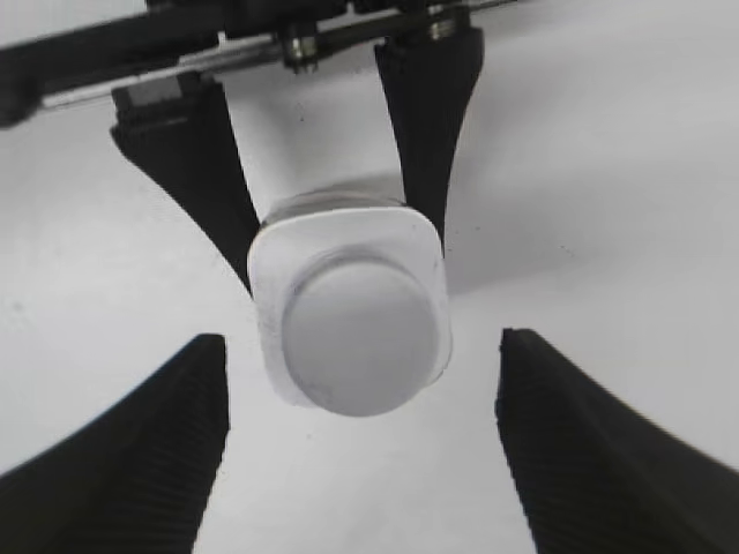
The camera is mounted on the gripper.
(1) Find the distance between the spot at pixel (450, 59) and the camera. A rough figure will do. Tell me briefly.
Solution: About 14 cm from the camera.
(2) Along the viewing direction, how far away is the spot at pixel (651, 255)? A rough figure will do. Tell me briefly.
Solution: I'd estimate 27 cm.
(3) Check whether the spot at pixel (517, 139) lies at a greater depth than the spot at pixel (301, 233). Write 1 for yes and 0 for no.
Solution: 1
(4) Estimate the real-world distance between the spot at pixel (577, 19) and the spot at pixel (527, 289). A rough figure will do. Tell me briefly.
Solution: About 12 cm, straight-line.
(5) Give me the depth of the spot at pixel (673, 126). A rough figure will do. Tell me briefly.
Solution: 26 cm from the camera.
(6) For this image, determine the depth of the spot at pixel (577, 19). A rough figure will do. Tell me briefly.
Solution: It's about 24 cm away.
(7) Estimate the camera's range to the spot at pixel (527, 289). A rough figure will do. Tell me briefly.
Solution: Roughly 27 cm from the viewpoint.
